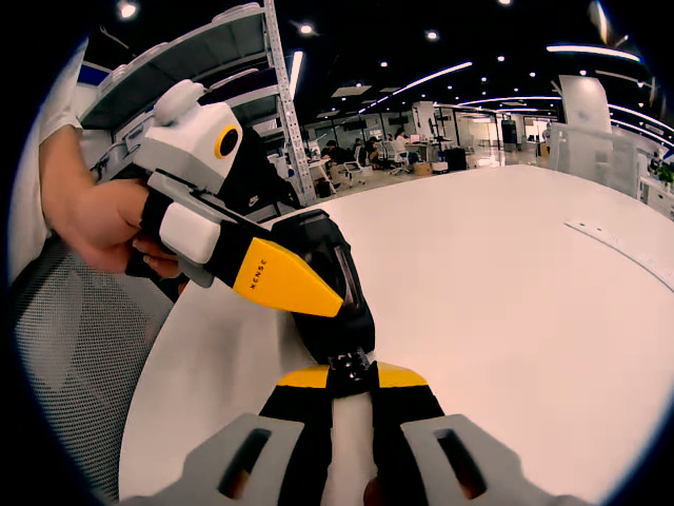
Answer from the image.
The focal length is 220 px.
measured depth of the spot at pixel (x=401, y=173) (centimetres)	447
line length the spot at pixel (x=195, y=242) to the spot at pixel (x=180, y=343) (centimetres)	17
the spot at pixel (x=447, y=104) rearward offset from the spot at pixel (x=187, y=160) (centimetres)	448
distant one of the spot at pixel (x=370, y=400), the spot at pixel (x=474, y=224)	spot at pixel (x=474, y=224)
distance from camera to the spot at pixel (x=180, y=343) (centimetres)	17
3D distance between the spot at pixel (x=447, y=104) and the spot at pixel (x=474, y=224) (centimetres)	651
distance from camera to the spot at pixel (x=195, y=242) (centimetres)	8
